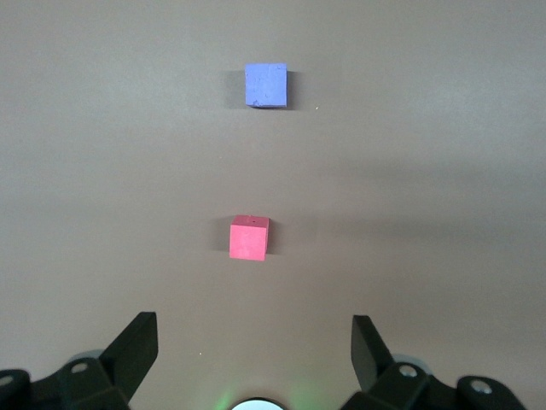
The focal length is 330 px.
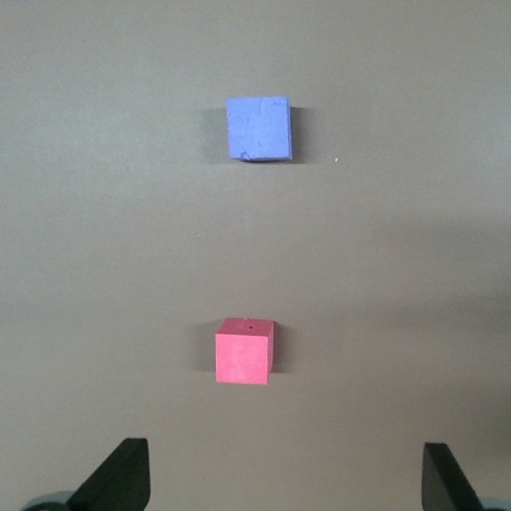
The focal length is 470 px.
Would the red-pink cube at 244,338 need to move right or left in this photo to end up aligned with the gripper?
Right.
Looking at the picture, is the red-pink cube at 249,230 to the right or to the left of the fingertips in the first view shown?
Left.
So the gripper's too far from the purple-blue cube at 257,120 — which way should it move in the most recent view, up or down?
Up.
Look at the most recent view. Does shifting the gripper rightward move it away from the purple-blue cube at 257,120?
Yep.
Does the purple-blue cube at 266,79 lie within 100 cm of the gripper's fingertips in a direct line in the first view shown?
Yep.
